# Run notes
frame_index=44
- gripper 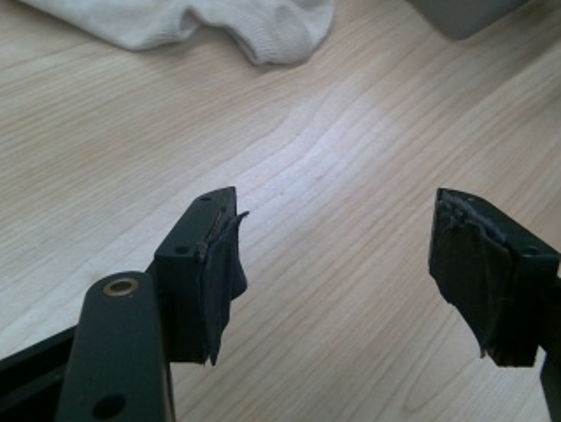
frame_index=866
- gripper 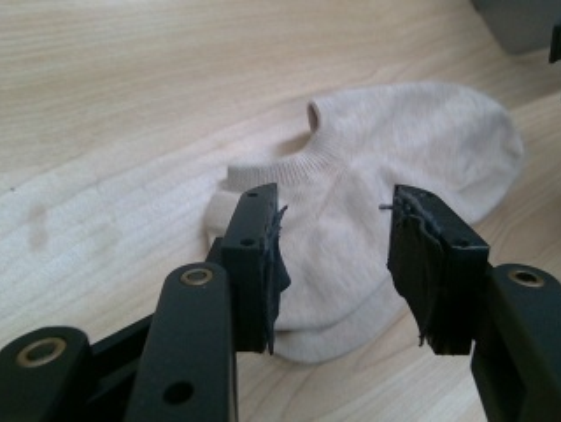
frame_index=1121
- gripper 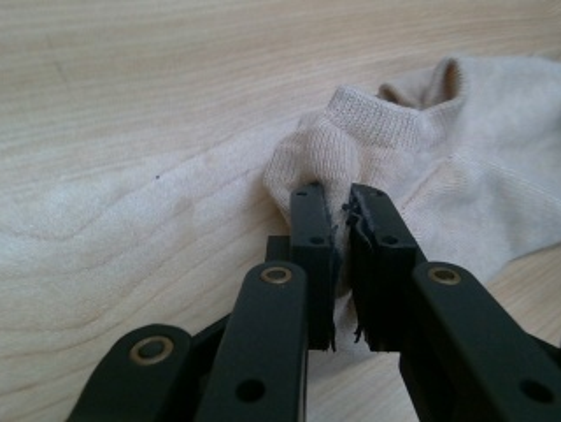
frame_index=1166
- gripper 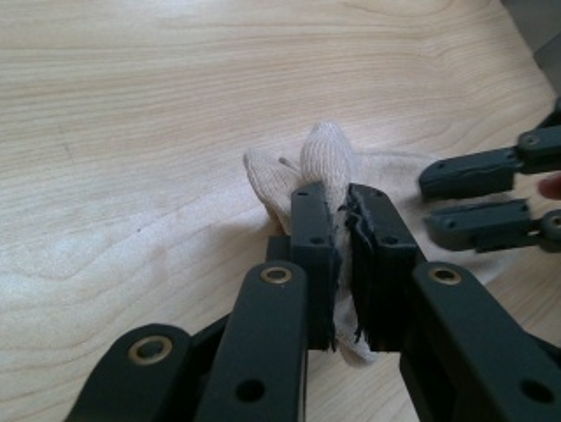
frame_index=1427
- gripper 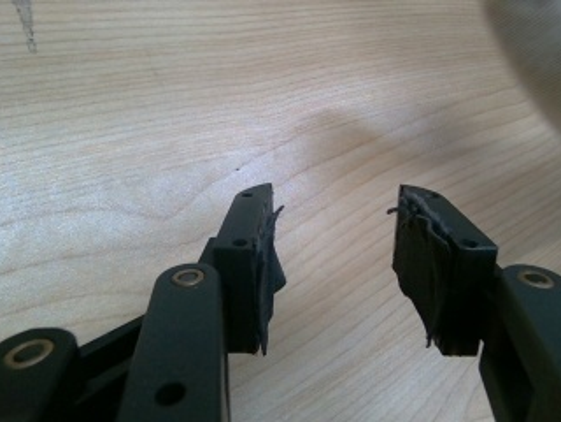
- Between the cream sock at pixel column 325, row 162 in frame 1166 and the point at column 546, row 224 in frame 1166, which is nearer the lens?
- The cream sock at pixel column 325, row 162 in frame 1166.
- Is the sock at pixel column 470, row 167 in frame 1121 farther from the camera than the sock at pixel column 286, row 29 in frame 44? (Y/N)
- N.
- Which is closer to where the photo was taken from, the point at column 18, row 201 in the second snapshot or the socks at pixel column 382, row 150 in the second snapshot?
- The point at column 18, row 201 in the second snapshot.
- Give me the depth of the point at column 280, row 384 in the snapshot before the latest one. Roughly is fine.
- Approximately 5 centimeters.
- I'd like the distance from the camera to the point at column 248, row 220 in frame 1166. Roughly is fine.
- Approximately 17 centimeters.
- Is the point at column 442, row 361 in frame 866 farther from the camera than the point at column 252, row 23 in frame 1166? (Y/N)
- N.
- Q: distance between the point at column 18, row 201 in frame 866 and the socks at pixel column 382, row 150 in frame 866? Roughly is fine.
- Approximately 15 centimeters.
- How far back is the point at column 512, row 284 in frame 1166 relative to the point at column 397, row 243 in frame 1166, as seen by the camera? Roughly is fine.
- Approximately 13 centimeters.
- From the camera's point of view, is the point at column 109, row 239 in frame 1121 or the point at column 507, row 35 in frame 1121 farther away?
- The point at column 507, row 35 in frame 1121.
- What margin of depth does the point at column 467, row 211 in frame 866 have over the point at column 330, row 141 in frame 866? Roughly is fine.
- Approximately 3 centimeters.
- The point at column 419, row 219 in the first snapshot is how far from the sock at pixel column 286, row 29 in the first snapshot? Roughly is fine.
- Approximately 12 centimeters.
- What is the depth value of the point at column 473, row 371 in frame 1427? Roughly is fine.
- Approximately 16 centimeters.
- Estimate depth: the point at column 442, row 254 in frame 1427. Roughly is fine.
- Approximately 8 centimeters.
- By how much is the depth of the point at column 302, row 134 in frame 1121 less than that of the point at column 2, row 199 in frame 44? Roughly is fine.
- 4 centimeters.
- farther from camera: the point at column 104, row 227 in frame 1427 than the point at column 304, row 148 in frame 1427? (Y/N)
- N.
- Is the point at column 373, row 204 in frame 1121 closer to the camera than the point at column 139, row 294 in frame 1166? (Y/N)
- Y.
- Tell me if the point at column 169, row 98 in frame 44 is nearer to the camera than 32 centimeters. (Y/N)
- Y.
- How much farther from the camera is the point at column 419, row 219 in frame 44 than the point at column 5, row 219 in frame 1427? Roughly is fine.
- 7 centimeters.
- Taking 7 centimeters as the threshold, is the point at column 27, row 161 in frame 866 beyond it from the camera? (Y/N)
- Y.
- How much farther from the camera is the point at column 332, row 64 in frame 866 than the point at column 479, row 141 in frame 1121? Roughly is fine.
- 8 centimeters.
